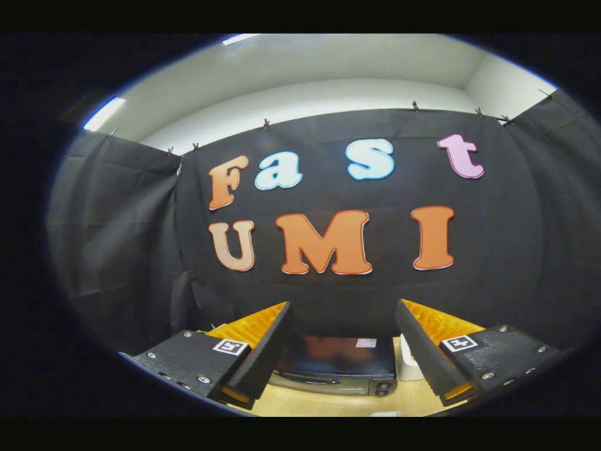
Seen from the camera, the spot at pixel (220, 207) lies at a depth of 90.2 cm.
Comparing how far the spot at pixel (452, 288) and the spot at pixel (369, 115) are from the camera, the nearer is the spot at pixel (452, 288).
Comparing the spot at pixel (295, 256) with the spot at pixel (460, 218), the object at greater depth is the spot at pixel (295, 256).
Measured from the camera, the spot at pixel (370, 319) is 64.9 cm away.
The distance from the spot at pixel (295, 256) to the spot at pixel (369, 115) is 68.7 cm.
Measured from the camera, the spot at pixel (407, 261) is 60.7 cm away.
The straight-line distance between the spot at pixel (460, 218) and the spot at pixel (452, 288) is 29.4 cm.
